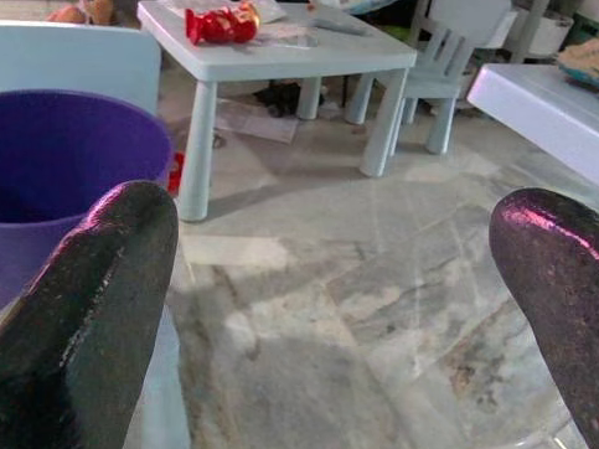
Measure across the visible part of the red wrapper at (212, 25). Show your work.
Real size ≈ 18.1 cm
Edge pixels: (187, 29), (258, 20)
Apparent size = √((258 - 187)² + (29 - 20)²) = 72 px
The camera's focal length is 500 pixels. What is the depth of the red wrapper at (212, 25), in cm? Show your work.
Depth = focal length · real size / apparent size = 500 · 18.1 / 72 = 125.7 cm
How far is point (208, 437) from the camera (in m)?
0.884
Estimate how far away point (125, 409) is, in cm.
7.6
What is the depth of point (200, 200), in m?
1.314
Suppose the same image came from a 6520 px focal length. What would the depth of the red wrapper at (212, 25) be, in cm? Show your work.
Depth = focal length · real size / apparent size = 6520 · 18.1 / 72 = 1639.1 cm
